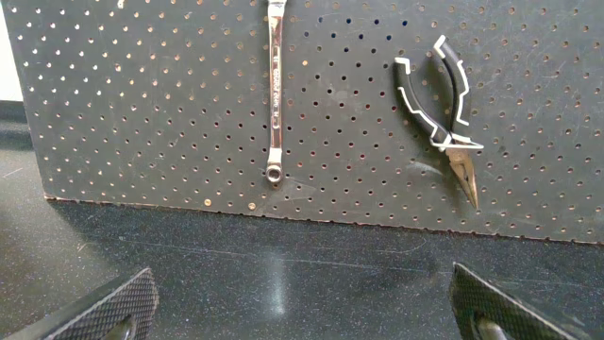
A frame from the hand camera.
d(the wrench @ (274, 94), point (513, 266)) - 0.293m.
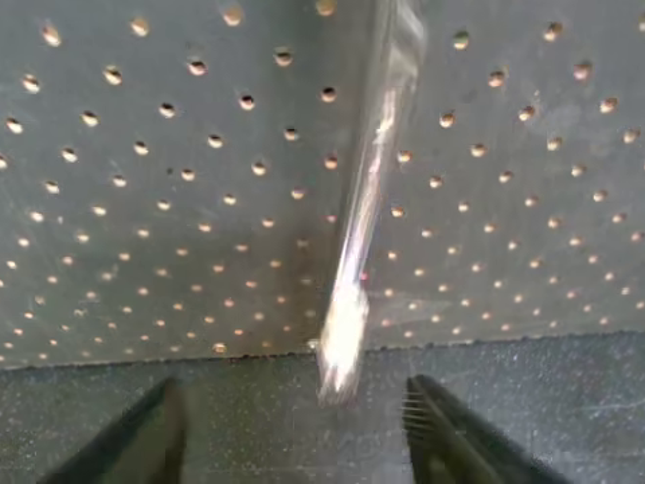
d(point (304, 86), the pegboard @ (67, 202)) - 0.102m.
